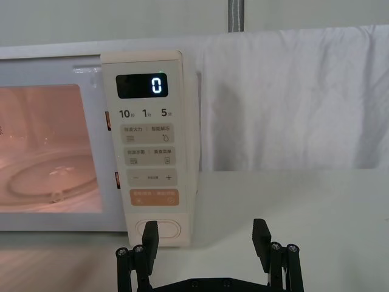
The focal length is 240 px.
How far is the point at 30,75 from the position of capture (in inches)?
9.70

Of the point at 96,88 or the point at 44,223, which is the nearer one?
the point at 96,88

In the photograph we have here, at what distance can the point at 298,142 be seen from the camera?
0.61m

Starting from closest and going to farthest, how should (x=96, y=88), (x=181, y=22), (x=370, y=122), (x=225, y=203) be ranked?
1. (x=96, y=88)
2. (x=225, y=203)
3. (x=370, y=122)
4. (x=181, y=22)

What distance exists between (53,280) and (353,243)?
393 mm

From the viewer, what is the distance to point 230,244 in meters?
0.33

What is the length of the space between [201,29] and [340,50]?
397 millimetres

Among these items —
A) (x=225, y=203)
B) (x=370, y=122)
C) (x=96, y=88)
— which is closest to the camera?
(x=96, y=88)

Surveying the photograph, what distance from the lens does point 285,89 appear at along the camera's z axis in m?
0.57

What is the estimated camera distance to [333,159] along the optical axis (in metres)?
0.62

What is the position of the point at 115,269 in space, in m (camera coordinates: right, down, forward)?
(-0.099, 0.153, 0.298)

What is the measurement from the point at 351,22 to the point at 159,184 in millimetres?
745

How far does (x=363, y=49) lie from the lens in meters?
0.53

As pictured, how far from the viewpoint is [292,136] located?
605mm

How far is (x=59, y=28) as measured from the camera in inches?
29.91

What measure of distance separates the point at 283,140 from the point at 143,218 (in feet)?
1.44

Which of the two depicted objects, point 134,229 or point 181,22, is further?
point 181,22

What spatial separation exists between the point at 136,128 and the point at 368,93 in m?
0.57

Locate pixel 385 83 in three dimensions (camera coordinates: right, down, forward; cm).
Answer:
(44.3, -14.7, 54.8)

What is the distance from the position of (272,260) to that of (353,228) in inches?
11.59

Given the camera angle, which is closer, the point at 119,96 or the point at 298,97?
the point at 119,96

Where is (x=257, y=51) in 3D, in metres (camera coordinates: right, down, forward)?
(0.145, -0.219, 0.544)

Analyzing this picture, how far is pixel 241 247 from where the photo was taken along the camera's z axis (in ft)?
1.08
